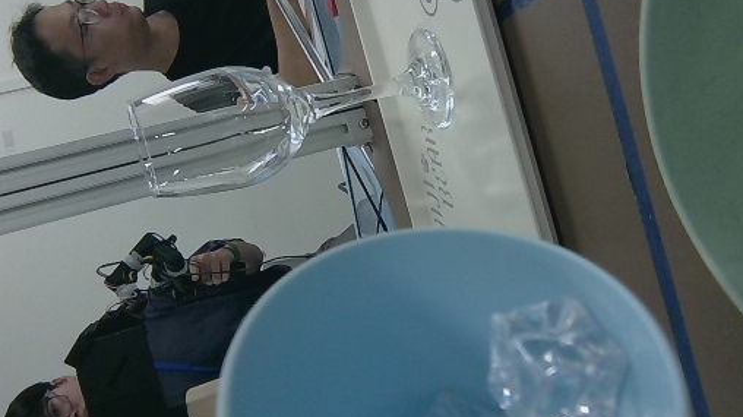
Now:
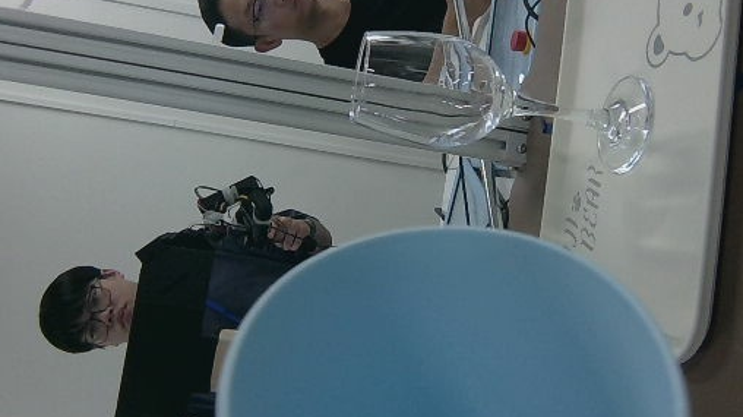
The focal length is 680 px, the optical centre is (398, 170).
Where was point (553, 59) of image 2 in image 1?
[353, 28]
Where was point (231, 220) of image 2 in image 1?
[148, 283]
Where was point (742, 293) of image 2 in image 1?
[574, 220]
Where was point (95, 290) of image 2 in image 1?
[52, 400]
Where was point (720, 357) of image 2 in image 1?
hidden
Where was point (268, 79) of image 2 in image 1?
[78, 162]
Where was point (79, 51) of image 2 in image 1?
out of view
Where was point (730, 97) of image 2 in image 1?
[495, 33]
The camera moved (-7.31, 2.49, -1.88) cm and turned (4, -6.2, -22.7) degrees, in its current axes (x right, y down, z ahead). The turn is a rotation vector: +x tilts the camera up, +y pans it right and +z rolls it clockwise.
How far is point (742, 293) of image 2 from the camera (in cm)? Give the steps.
Match in image 1: (574, 220)
Lens distortion: small
With the camera's turn undone = (574, 220) rotated by (-4, 6.2, 22.7) degrees = (611, 351)
Shift in x = 611 - 742 = -131 px
Pixels from centre = 611 - 398 = 213 px
Depth = (focal length * move right - pixels from centre * move ahead) / shift = (680 * (-7.31) - 213 * (-1.88)) / (-131) = (-4970.8 - (-400.44)) / (-131) = -4570.36 / (-131) = 34.9 cm
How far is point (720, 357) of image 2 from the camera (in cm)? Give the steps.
Match in image 1: hidden, so can't triangulate
Estimated depth ~ 36.0 cm
